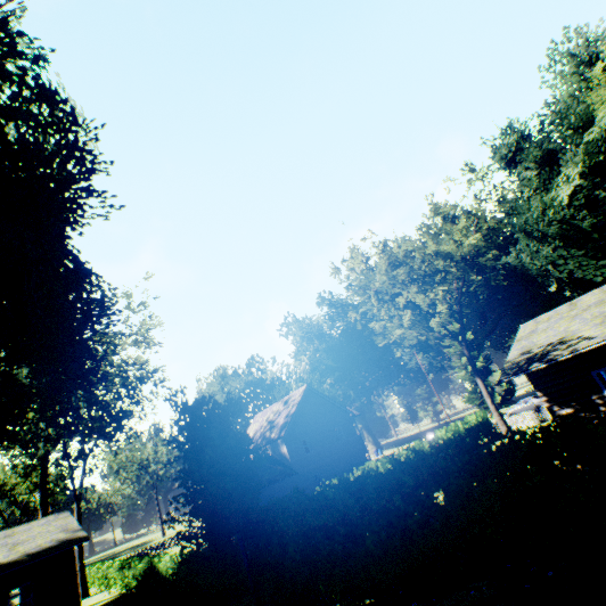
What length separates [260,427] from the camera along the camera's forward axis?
41943mm

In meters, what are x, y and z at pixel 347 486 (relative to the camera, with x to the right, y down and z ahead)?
(1.43, 5.98, 11.64)

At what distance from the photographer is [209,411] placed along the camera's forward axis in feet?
49.3

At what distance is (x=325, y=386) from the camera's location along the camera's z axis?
77805mm

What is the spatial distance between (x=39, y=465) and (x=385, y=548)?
34.0 m

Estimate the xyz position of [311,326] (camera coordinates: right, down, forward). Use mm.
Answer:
(1596, 5126, 77218)

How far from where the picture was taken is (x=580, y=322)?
1592 centimetres

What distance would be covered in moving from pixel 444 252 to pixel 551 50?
3365 cm

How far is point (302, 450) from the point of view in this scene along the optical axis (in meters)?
35.8

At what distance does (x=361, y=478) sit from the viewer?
11.5 metres

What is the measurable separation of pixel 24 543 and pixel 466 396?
57132 millimetres

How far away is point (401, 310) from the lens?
3667 centimetres

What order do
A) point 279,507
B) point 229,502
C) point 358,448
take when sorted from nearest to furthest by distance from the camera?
1. point 229,502
2. point 279,507
3. point 358,448

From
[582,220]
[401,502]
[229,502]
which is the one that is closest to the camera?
[401,502]

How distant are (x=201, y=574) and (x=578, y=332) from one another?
18.6 m

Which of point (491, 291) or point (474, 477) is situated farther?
point (491, 291)

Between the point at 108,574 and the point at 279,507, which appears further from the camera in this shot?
the point at 108,574

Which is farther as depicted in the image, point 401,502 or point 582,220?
point 582,220

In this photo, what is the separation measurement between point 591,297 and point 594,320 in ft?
10.9

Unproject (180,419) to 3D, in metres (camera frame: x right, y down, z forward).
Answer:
(-5.48, 5.22, 15.69)

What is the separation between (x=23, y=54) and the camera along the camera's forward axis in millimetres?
10136

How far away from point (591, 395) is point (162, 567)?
24.2 meters

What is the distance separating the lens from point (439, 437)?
29.7m
